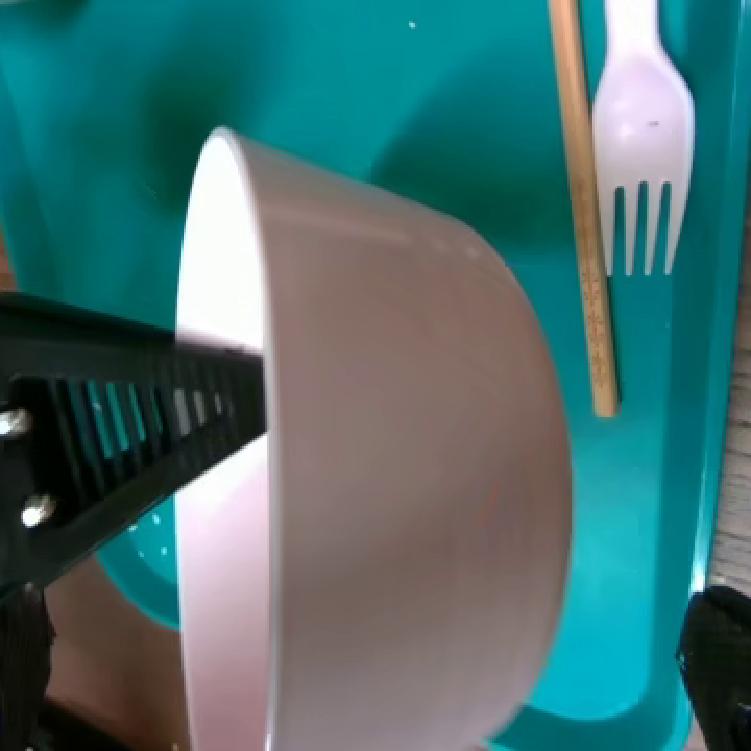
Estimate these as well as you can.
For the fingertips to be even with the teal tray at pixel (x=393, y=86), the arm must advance 16 cm.
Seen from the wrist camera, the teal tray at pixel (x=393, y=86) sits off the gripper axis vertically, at 6 cm up.
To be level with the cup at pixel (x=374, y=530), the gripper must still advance 1 cm.
